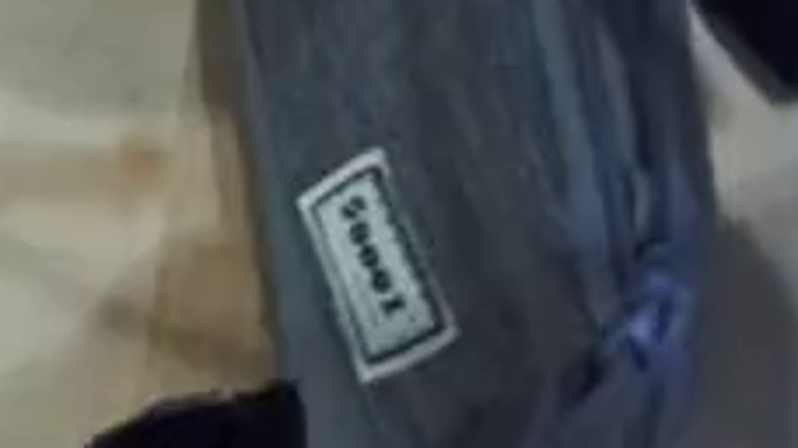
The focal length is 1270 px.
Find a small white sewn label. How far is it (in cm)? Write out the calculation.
Pixel: (379, 260)
Edges: (332, 171), (412, 365)
Span in pixels = sqrt((412 - 332)**2 + (365 - 171)**2) = 210 px
Physical span ~ 3.7 cm
Distance = focal length * physical span / span in pixels = 1270 * 3.7 / 210 = 22.4 cm
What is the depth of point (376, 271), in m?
0.219
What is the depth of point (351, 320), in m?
0.224
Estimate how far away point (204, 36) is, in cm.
28.2
